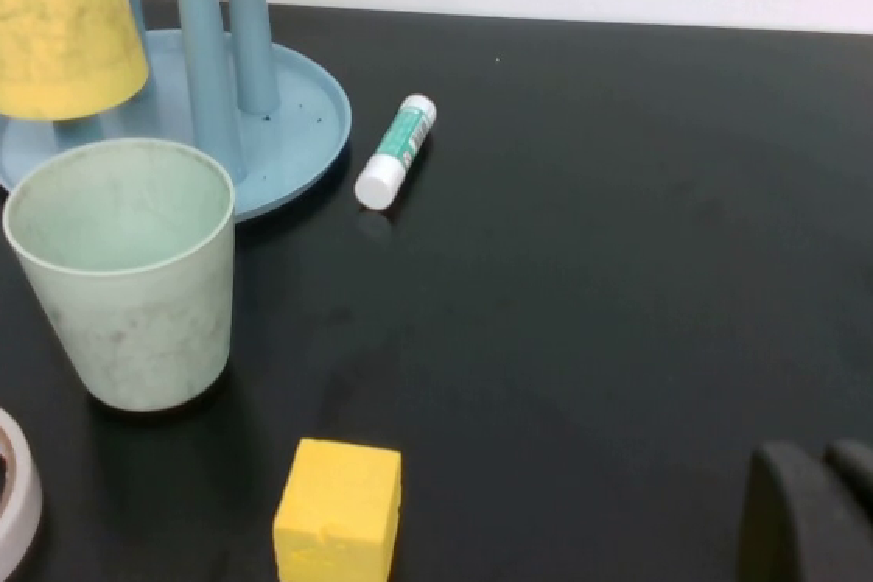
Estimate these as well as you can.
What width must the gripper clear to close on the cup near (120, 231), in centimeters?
It measures about 6.8 centimeters.

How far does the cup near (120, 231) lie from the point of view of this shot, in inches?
Estimated at 13.9 inches.

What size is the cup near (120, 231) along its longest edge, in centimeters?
I'd guess 9.9 centimeters.

